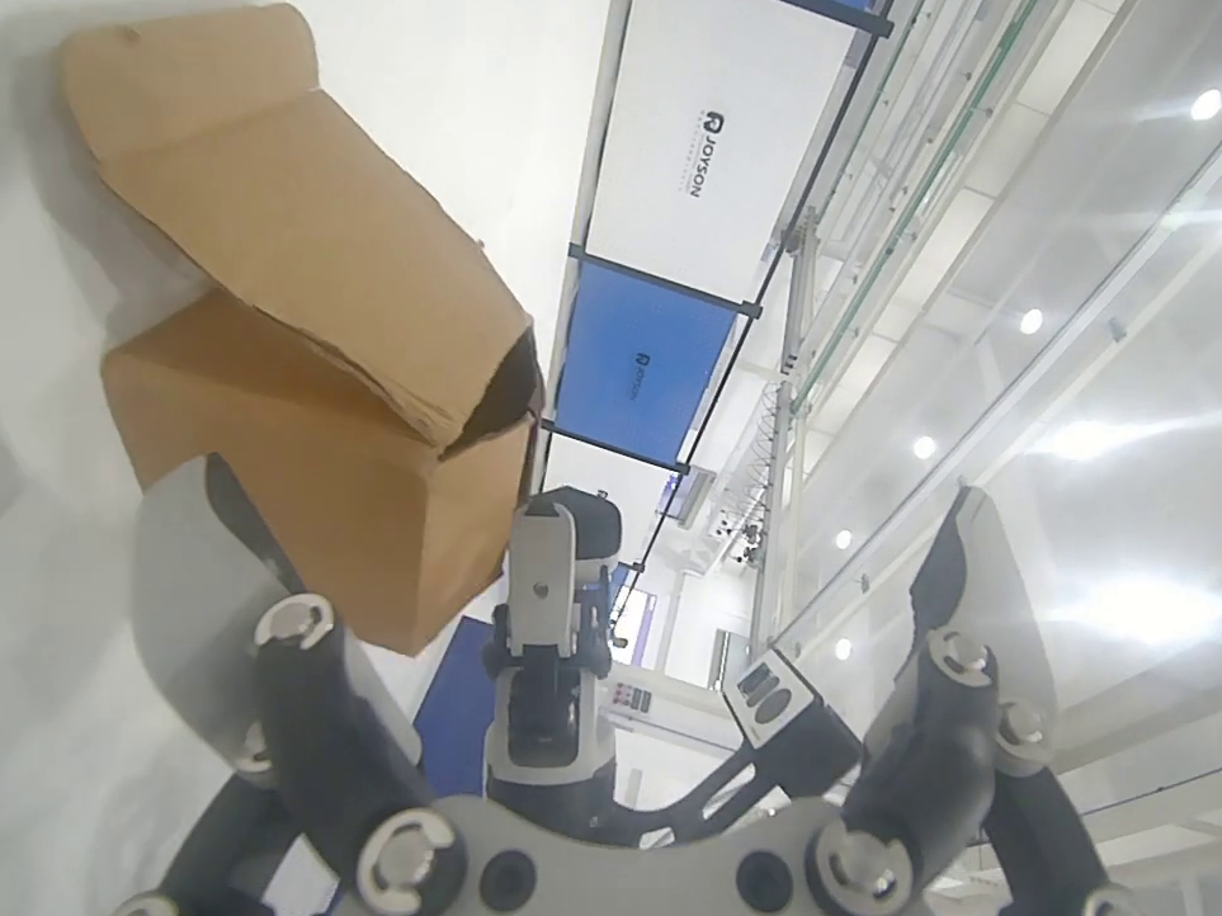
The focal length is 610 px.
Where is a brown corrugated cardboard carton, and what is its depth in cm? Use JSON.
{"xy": [361, 376], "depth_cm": 13.0}
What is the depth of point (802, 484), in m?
7.10
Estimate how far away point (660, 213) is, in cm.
319.5
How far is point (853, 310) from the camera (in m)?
6.14
